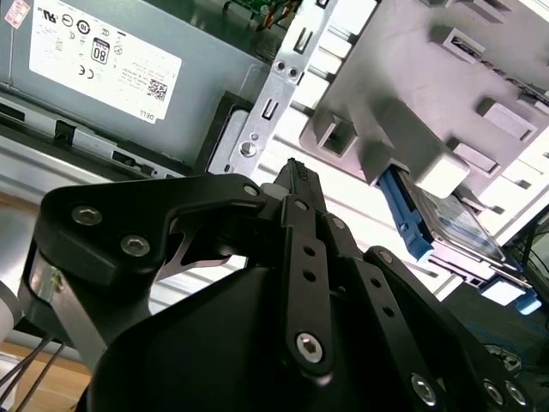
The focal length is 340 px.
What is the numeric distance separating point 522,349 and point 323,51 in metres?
2.121

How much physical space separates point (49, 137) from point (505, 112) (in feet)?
1.261

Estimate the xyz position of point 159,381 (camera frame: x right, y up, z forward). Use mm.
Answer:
(-18, -28, 54)

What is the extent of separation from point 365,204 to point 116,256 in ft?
1.219

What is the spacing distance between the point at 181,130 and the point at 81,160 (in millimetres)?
63

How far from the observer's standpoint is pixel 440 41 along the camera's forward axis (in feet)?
0.963

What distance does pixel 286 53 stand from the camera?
168mm

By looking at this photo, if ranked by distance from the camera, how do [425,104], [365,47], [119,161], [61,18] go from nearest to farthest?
[61,18], [119,161], [365,47], [425,104]

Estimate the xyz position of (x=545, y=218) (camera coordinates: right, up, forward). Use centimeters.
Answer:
(89.8, -4.8, 111.0)

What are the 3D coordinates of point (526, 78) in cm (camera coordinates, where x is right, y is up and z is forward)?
(24.1, 12.0, 32.1)

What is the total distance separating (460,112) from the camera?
13.36 inches

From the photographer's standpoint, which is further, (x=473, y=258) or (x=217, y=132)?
(x=473, y=258)

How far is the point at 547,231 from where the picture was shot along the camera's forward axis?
1232 millimetres

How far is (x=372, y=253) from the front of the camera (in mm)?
117

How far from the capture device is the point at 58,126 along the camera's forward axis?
196 mm

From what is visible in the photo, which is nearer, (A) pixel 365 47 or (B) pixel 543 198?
(A) pixel 365 47

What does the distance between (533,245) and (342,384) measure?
1546 millimetres

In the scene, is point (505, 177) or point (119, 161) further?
point (505, 177)

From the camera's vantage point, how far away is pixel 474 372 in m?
0.079

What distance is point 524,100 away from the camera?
1.060 ft

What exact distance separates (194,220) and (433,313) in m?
0.074

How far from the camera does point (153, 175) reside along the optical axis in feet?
0.689

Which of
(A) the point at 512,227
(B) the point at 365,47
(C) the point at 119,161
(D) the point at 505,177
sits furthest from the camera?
(A) the point at 512,227
